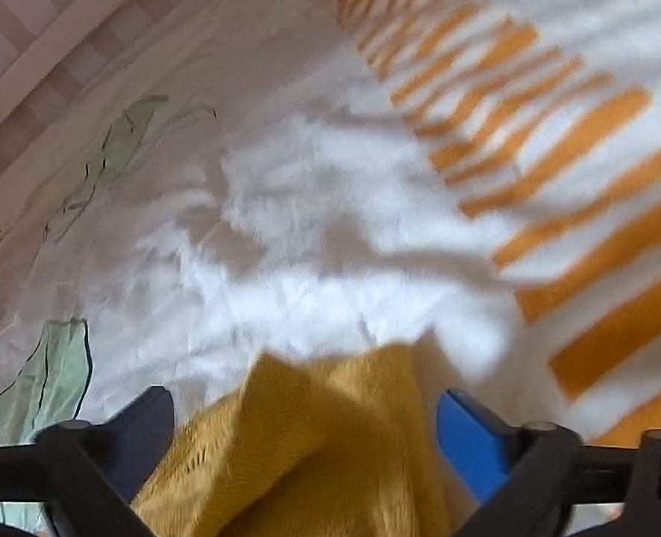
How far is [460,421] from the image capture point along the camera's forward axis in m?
0.12

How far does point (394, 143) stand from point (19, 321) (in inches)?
19.93

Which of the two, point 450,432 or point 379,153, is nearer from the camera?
point 450,432

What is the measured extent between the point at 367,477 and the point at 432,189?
14.8 centimetres

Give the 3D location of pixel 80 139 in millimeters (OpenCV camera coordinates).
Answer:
(-467, -243, 950)

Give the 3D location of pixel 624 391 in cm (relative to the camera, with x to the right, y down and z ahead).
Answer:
(8.6, 3.5, 14.3)

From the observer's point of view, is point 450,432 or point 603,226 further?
point 603,226

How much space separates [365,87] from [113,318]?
25.0 cm

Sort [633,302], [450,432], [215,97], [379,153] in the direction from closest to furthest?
[450,432] < [633,302] < [379,153] < [215,97]

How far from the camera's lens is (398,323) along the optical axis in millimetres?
218

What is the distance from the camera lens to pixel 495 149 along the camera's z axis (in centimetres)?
25.7

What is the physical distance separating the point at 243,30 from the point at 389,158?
0.58 m

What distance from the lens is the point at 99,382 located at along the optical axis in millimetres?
344

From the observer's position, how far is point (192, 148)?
0.55 metres

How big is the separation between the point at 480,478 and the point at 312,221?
0.731 feet

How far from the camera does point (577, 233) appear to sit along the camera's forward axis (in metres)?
0.19

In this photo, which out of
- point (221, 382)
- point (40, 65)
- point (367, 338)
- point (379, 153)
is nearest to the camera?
point (367, 338)

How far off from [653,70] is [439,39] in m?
0.18

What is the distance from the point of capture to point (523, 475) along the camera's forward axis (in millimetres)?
77

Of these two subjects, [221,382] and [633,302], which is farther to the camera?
[221,382]

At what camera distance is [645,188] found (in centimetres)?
18.3

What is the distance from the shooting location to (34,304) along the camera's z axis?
0.59 meters

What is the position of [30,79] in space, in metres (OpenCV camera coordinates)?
(-0.592, -0.378, 0.948)
